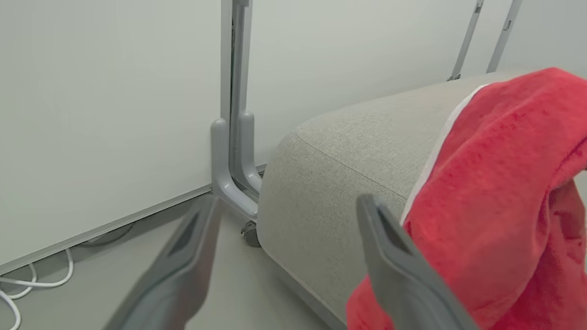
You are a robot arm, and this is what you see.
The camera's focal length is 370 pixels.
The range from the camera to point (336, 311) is 52 cm.
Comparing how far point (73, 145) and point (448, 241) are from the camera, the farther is point (73, 145).
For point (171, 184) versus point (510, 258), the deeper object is point (171, 184).
